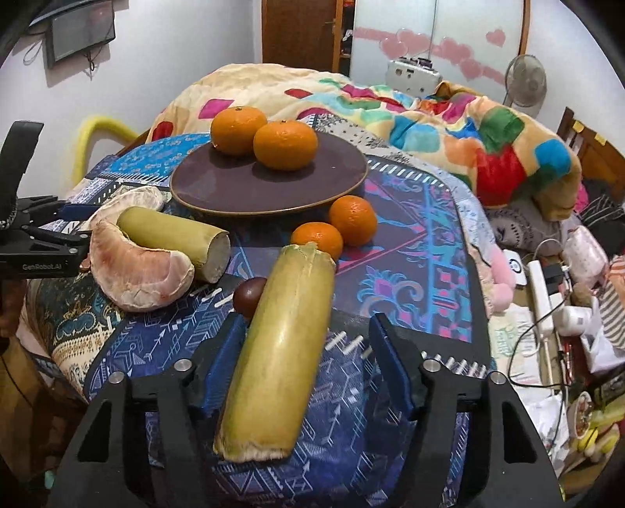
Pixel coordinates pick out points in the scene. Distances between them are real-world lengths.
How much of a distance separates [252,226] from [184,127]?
0.598m

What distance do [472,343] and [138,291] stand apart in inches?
8.17

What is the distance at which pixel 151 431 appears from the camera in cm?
8.2

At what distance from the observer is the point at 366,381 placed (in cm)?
11.1

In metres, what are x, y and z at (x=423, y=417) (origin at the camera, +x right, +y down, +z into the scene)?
(0.033, 0.045, 0.051)

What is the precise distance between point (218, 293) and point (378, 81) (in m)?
2.060

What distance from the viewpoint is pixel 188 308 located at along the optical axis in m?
0.134

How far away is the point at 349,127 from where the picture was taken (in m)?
0.400

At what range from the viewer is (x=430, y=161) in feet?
1.360

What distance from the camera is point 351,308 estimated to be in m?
0.140

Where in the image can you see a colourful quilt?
(449, 129)

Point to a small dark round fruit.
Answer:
(250,293)

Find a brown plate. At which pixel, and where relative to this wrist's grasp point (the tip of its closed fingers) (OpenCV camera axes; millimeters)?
(242, 188), offset (-58, -101, 80)

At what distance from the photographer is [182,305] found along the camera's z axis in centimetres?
13.5

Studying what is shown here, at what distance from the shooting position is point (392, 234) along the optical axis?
0.182 meters

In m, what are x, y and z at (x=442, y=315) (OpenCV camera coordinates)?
(0.088, 0.036, 0.135)

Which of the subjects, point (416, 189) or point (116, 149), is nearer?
point (416, 189)

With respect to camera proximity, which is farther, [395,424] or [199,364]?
[395,424]

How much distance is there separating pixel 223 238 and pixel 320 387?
103 mm
